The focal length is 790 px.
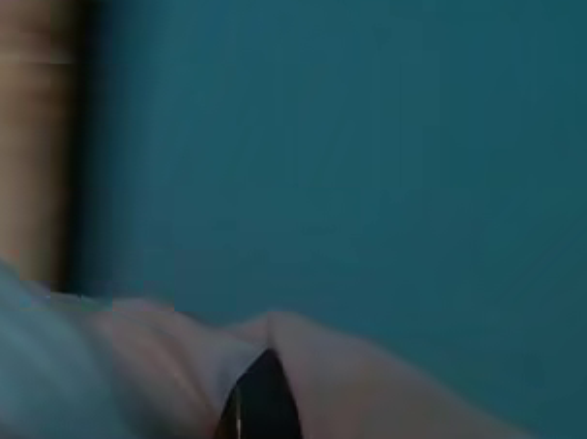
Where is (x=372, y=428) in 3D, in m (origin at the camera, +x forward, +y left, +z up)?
(0.088, -0.009, -0.024)

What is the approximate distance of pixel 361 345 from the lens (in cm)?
10.5

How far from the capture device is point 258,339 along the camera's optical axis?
0.10 meters

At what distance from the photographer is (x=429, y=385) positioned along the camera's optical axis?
0.10m

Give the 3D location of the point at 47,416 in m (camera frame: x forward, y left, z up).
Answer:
(0.084, 0.027, -0.022)

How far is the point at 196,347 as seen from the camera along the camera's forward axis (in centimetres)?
10.2

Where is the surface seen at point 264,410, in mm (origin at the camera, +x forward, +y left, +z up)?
(84, 3, -21)

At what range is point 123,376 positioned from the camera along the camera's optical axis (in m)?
0.10

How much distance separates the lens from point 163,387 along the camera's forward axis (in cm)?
9.6

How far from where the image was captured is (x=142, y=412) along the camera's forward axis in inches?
3.57

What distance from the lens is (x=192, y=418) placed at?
0.09 meters

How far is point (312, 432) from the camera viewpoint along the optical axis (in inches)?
3.42
